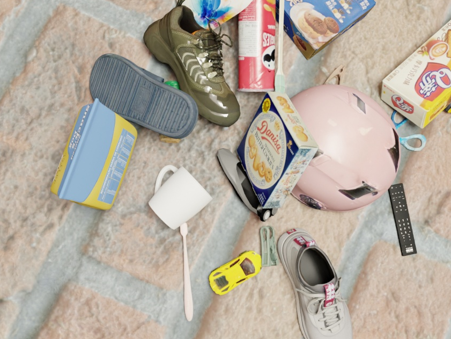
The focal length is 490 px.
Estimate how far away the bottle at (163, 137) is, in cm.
90.6
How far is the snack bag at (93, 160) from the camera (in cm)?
80.0
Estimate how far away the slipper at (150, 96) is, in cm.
86.3
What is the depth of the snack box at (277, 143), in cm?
83.6
